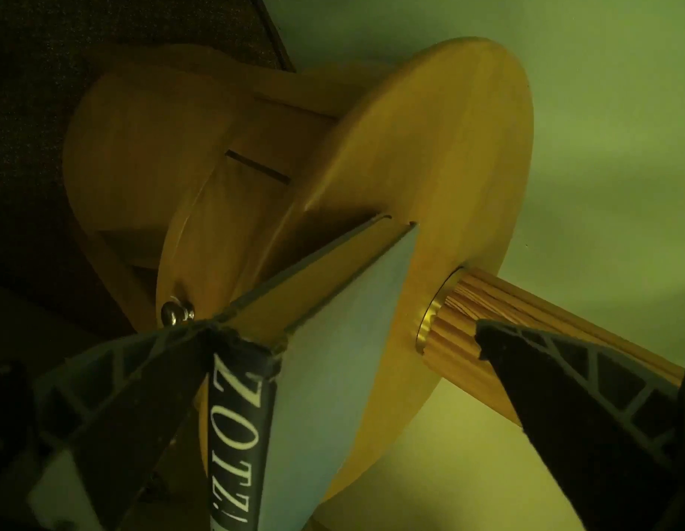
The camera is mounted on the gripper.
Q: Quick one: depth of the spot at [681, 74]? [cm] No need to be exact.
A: About 31 cm.
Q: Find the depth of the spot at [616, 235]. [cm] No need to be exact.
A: About 59 cm.
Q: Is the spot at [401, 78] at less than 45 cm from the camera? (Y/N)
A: Y.
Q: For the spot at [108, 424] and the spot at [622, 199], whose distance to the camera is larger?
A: The spot at [622, 199].
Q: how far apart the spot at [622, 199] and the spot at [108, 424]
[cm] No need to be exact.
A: About 68 cm.
